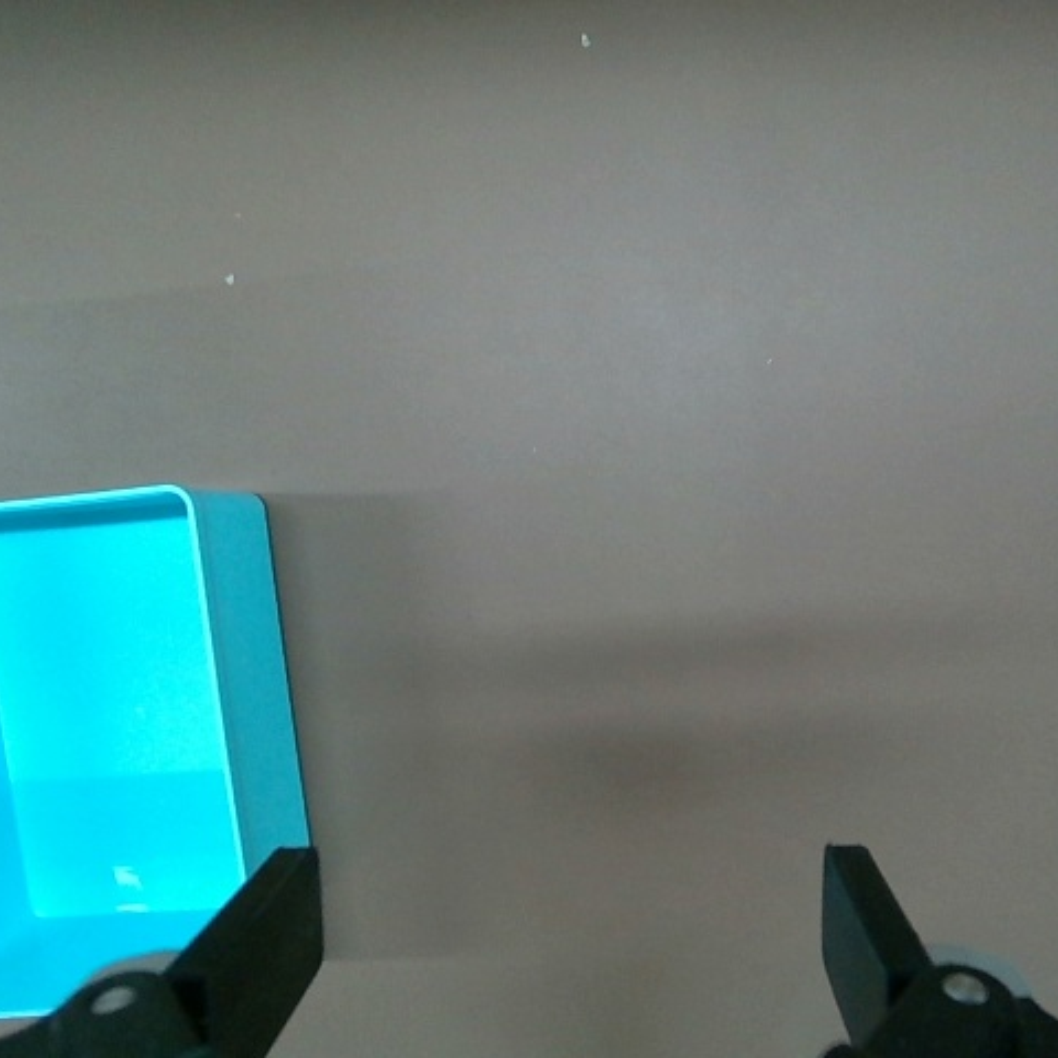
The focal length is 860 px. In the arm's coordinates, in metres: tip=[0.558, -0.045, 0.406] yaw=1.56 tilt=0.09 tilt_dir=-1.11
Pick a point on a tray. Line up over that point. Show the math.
Tray: pixel (250, 640)
Where the gripper would land: (665, 551)
Gap right in the picture ≈ -0.263 m
Gap up in the picture ≈ -0.049 m
Picture right, in the arm's axes = (cos(yaw), sin(yaw)) = (cos(1.56), sin(1.56)) = (0.011, 1.000)
Picture up, in the arm's axes = (-sin(yaw), cos(yaw)) = (-1.000, 0.011)
Move = gap right * picture right + gap up * picture up = -0.263 * (0.011, 1.000) + (-0.049) * (-1.000, 0.011) = (0.046, -0.264) m
Target = tip + move = (0.558, -0.045) + (0.046, -0.264) = (0.604, -0.309) m
Length of the move = sqrt(0.046^2 + (-0.264)^2) = 0.268 m
Lined up already (within 0.02 m)? 0.268 >= 0.02, so no
